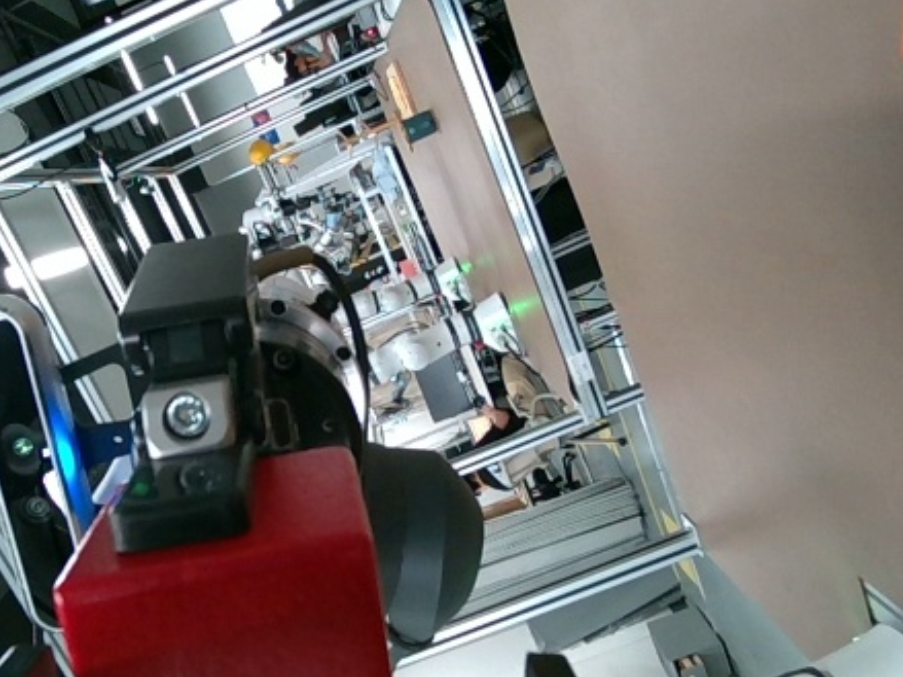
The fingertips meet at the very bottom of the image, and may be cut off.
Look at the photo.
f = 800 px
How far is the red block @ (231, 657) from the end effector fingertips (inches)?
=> About 1.2 in
